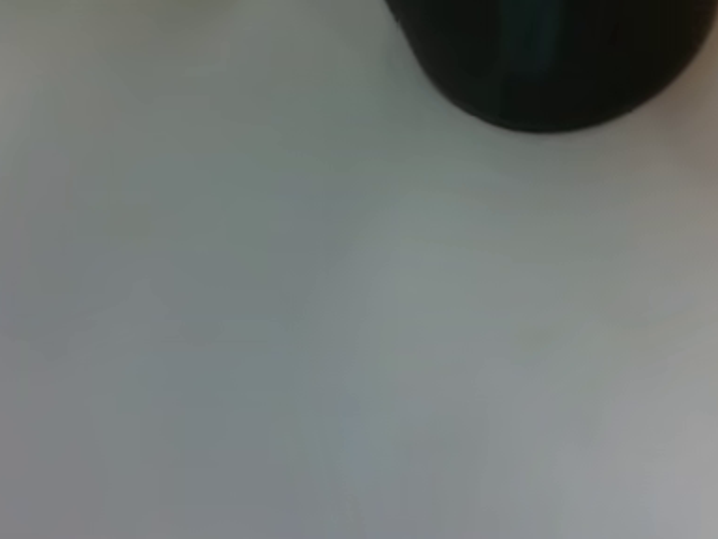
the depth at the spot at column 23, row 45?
33.0cm
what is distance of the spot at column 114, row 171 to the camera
30.8cm
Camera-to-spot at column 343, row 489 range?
26.4cm
